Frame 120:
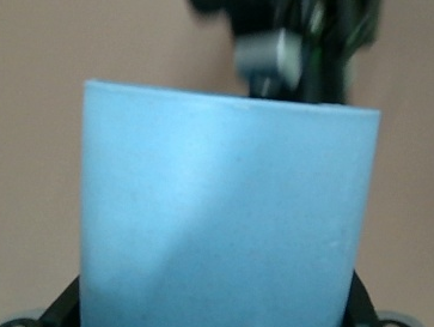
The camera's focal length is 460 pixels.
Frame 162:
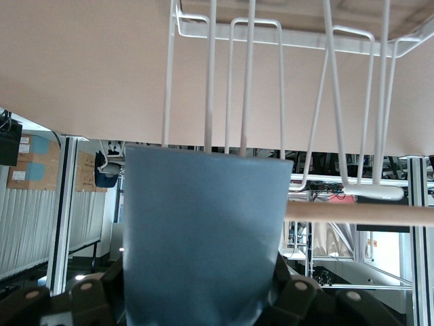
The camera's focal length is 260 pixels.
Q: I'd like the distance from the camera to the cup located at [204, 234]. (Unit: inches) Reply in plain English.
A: The camera is 4.1 inches from the cup located at [204, 234].
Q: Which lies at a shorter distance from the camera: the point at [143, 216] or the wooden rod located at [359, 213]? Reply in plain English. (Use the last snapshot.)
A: It's the point at [143, 216].
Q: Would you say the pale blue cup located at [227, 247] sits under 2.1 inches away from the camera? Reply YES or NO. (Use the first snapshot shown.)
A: NO.
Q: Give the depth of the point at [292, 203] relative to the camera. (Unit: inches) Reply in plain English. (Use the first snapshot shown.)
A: It's 4.9 inches away.
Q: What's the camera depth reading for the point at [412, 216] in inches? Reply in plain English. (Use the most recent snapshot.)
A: It's roughly 6.8 inches from the lens.
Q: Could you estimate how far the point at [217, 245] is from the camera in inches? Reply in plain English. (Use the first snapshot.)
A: Depth: 5.1 inches.
